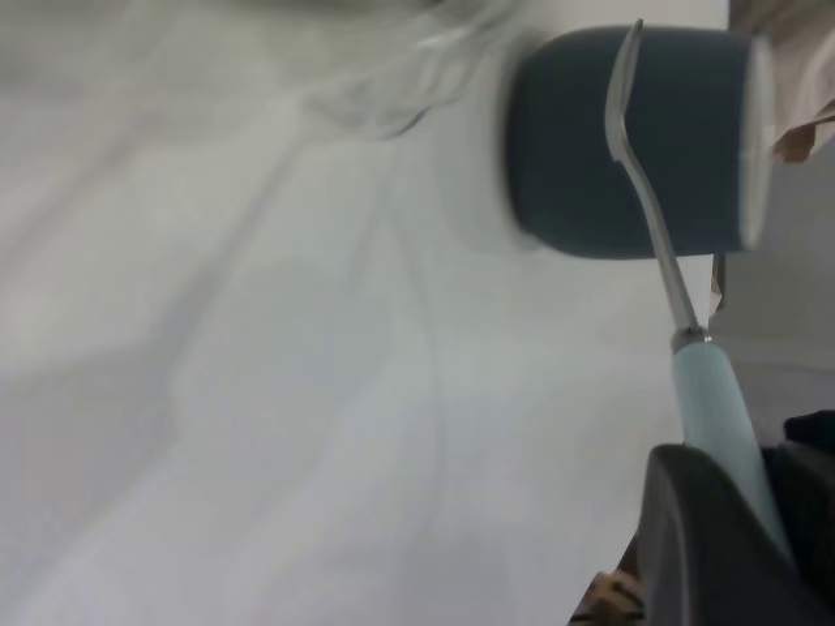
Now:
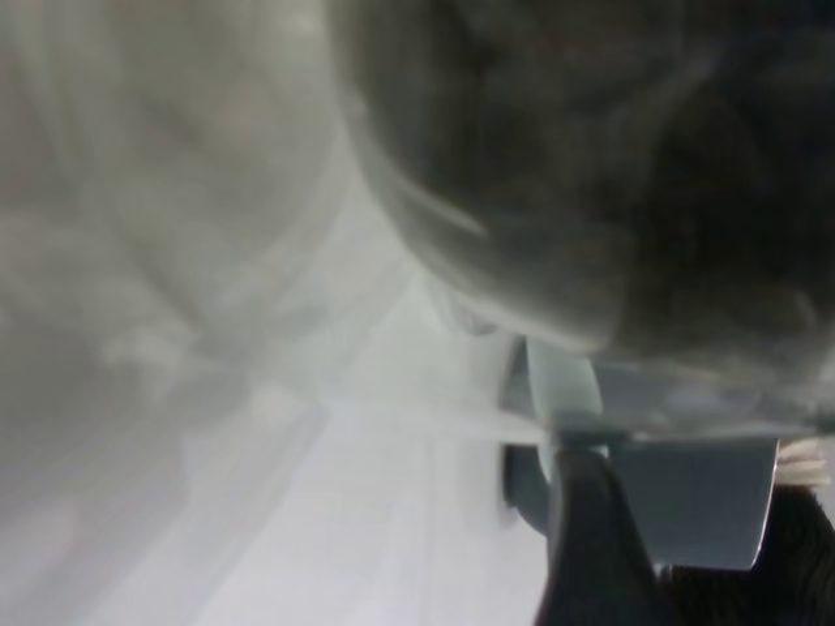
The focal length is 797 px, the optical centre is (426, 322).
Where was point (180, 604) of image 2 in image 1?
[195, 310]
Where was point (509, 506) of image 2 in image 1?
[530, 237]
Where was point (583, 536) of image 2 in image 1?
on the gripper
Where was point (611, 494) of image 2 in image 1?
on the gripper
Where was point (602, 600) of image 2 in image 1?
on the gripper
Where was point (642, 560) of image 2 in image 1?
on the gripper
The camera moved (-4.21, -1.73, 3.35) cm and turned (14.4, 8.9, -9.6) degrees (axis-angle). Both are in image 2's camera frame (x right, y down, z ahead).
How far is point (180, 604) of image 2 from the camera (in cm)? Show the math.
In image 1: (195, 310)
Lens distortion: small
Corrected for the turn = (195, 310) rotated by (-14.4, -8.9, 9.6) degrees = (34, 465)
Disparity in x = 34 - 180 = -146 px
Pixels from centre = 34 - 426 = -392 px
Depth = (focal length · move right - pixels from centre · move ahead) / disparity = (797 · (-4.21) - (-392) · 3.35) / (-146) = (-3355.37 - (-1313.2)) / (-146) = -2042.17 / (-146) = 14.0 cm
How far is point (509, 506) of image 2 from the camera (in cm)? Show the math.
In image 1: (530, 237)
Lens distortion: small
Corrected for the turn = (530, 237) rotated by (-14.4, -8.9, 9.6) degrees = (402, 446)
Disparity in x = 402 - 509 = -107 px
Pixels from centre = 402 - 426 = -24 px
Depth = (focal length · move right - pixels from centre · move ahead) / disparity = (797 · (-4.21) - (-24) · 3.35) / (-107) = (-3355.37 - (-80.4)) / (-107) = -3274.97 / (-107) = 30.6 cm
